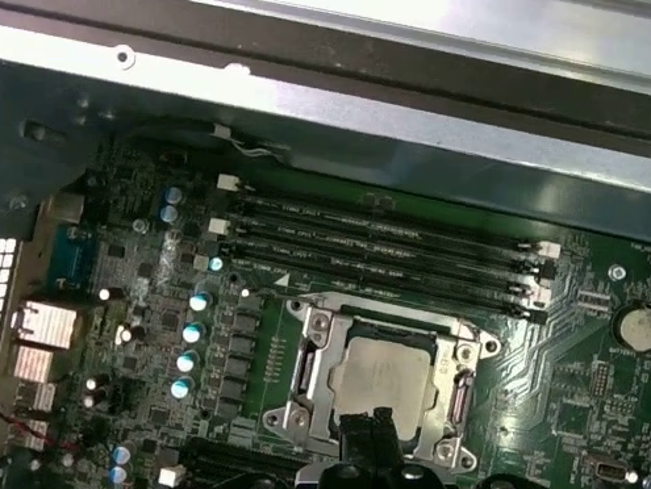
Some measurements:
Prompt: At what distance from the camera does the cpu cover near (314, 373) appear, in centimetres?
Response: Approx. 24.2 centimetres

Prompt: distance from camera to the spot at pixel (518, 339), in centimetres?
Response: Approx. 24.6 centimetres

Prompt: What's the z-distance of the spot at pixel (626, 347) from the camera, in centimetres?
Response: Approx. 24.3 centimetres

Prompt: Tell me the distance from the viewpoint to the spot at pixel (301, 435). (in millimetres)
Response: Approx. 246 millimetres

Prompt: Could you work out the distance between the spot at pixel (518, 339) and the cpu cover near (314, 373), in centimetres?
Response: Approx. 9.8 centimetres

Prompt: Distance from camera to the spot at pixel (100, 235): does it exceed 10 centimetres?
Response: Yes

